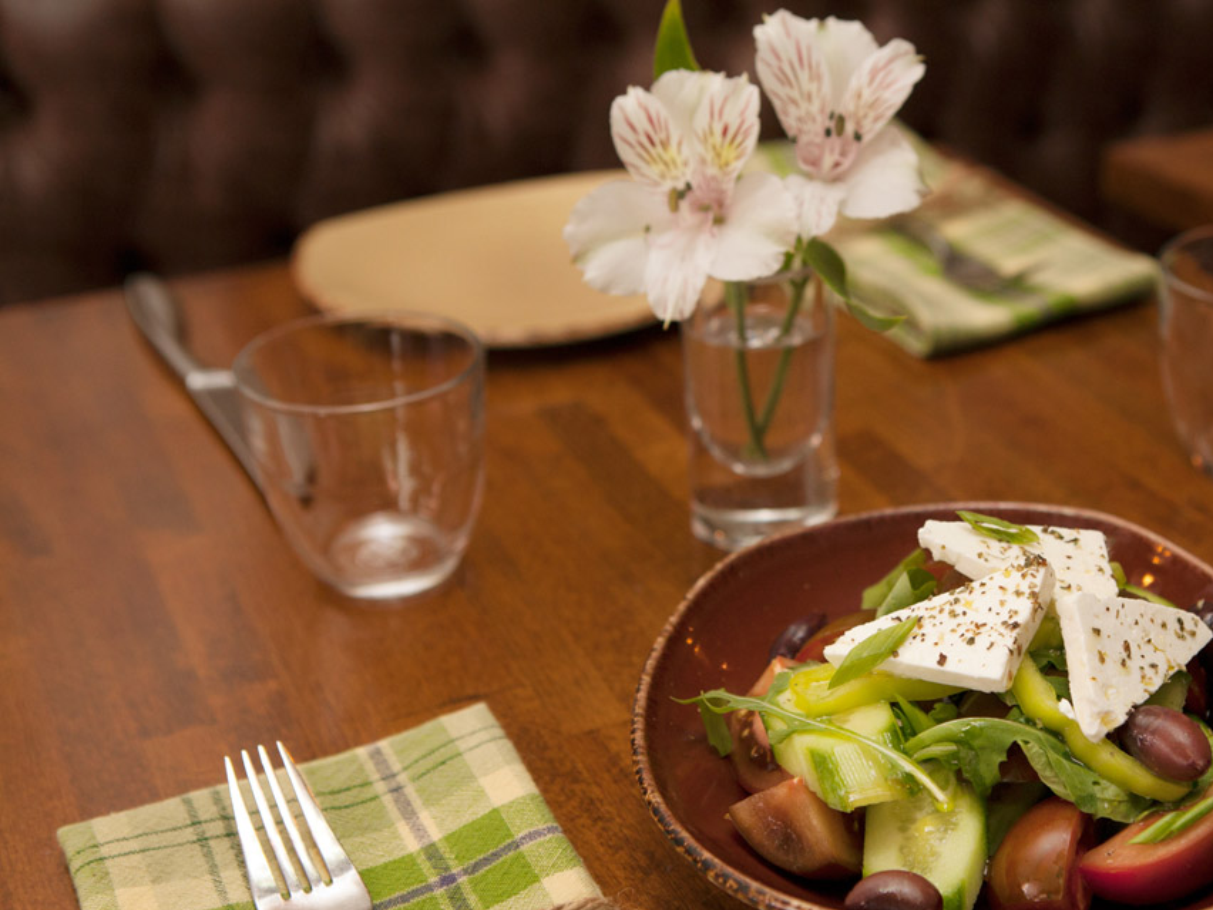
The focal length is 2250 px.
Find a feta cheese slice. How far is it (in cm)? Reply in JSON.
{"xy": [965, 628], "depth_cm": 60.6}
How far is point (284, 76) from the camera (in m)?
1.241
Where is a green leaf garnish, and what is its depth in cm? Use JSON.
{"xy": [813, 722], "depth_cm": 60.2}
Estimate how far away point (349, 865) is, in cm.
62.2
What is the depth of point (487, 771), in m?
0.659
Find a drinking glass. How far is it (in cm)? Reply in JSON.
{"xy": [369, 443], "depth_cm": 74.5}
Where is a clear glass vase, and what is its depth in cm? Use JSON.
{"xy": [760, 409], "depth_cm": 76.0}
